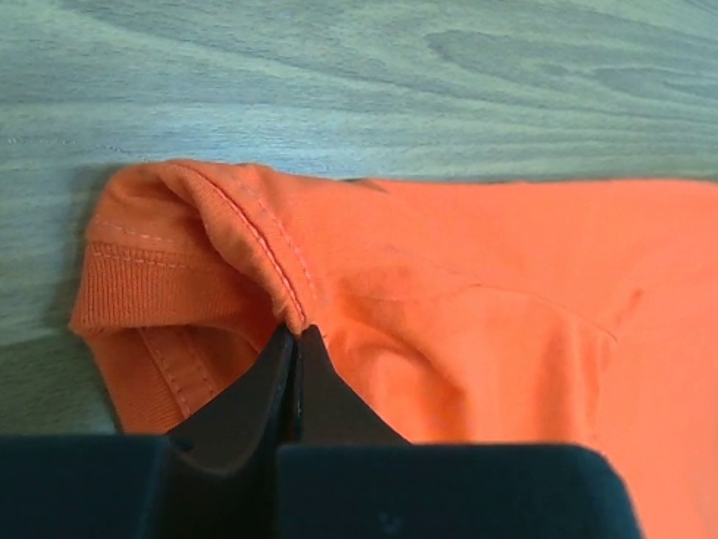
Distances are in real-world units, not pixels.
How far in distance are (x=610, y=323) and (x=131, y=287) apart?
0.247 m

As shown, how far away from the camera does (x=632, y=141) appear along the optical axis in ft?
1.019

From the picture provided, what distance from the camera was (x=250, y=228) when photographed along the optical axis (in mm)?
143

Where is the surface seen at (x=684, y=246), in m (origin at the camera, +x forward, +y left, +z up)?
(0.351, -0.193, 0.014)

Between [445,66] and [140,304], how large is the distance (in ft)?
0.465

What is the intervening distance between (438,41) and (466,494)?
203 mm

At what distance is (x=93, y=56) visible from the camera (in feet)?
0.442

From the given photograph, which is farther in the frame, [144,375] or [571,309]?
[571,309]

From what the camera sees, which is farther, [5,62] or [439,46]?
[439,46]

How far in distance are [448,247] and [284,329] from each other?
9.9 cm

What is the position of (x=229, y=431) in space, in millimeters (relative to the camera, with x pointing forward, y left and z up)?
(79, 18, -22)

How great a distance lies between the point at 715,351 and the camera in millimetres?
398

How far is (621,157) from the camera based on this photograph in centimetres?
30.4

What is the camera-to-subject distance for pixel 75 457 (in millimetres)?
32

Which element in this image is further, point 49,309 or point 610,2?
point 610,2

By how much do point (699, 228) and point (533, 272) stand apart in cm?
17.0

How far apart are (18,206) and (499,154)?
0.180 meters

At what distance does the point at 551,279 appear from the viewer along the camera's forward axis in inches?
10.47

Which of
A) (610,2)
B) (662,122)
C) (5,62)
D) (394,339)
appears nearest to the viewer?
(5,62)

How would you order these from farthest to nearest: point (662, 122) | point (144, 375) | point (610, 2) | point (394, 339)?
point (662, 122) > point (610, 2) > point (394, 339) > point (144, 375)

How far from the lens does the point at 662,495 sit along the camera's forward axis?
14.26 inches

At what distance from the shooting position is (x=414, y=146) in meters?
0.208

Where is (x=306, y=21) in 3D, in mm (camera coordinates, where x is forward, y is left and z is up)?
(173, 16, 76)
